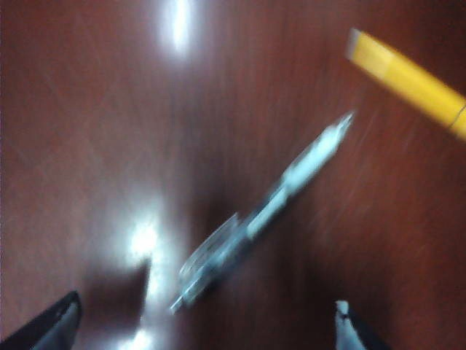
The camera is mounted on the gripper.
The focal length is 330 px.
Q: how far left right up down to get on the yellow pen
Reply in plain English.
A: 0.110 m to the right and 0.032 m up to line up with the yellow pen.
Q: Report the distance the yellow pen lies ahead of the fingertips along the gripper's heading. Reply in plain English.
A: Looks like 0.141 m.
